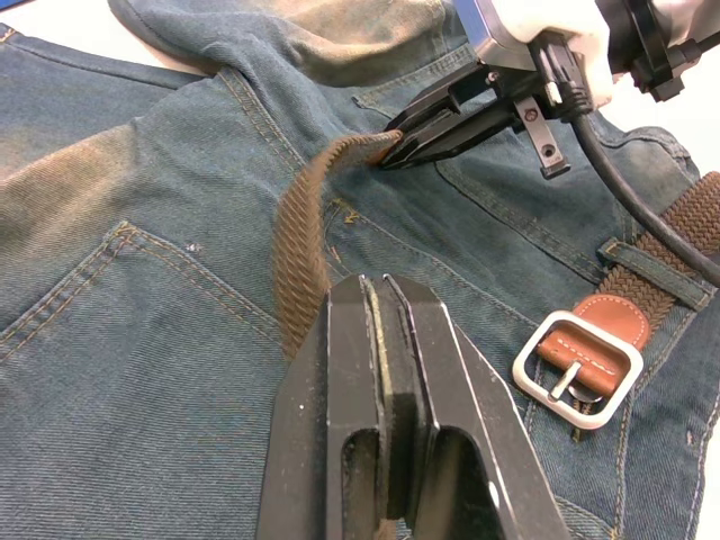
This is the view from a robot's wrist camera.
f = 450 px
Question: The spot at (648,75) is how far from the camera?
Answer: 0.213 m.

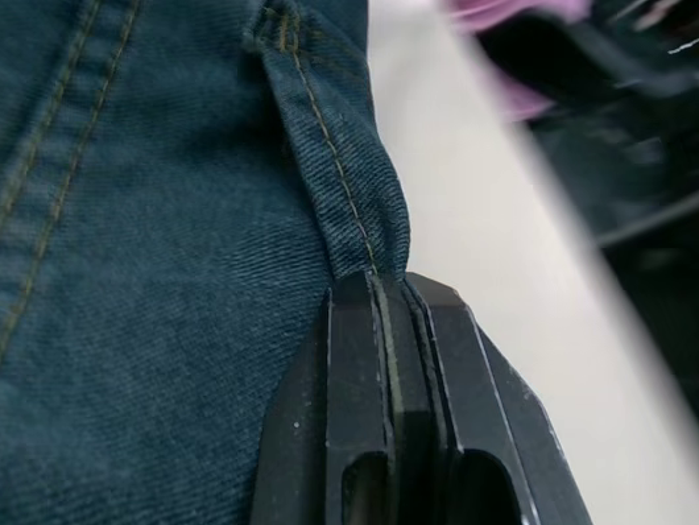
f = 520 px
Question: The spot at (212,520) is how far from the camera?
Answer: 0.068 m.

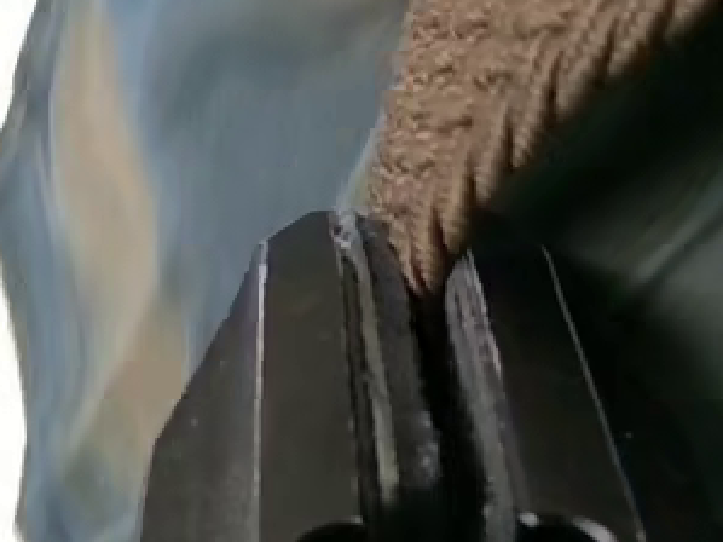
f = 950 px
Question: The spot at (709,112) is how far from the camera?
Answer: 0.074 m.

